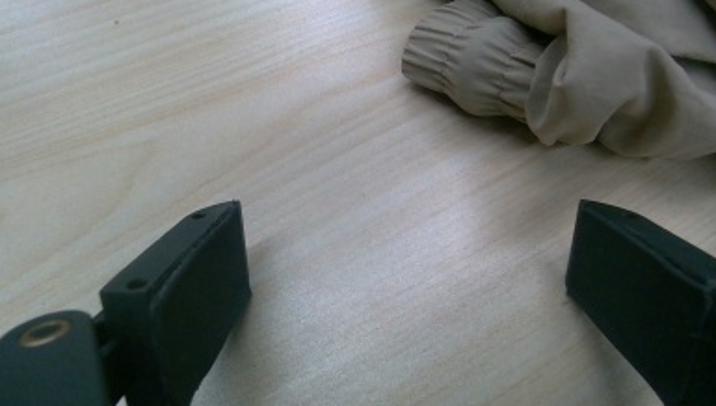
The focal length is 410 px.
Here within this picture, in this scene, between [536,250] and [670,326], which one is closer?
[670,326]

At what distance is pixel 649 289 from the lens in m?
0.065

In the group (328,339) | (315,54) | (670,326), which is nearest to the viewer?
(670,326)

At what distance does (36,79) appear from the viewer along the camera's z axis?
0.139 metres

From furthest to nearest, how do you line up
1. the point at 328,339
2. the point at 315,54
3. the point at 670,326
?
1. the point at 315,54
2. the point at 328,339
3. the point at 670,326

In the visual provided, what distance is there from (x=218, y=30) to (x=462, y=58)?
89 mm

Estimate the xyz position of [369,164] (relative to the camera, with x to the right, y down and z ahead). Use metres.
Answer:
(0.003, -0.011, 0.121)

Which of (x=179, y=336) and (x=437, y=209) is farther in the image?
(x=437, y=209)

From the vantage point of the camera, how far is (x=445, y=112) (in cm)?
13.0

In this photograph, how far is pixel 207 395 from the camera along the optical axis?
0.306 feet

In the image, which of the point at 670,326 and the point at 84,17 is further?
the point at 84,17

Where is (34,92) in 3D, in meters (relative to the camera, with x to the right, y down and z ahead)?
(-0.108, -0.037, 0.137)

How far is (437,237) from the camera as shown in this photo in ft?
0.362

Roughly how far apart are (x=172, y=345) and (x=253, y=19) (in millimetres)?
124

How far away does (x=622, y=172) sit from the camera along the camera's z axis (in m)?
0.119

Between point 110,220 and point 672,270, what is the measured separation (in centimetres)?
12.9

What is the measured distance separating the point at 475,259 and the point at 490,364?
26mm

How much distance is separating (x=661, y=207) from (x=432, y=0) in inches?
4.21

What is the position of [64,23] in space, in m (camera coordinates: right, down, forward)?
(-0.110, -0.067, 0.152)

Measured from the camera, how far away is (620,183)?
11.7 cm

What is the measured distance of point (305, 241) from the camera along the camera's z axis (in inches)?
4.28

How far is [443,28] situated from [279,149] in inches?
2.54

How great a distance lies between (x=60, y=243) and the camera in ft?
0.364
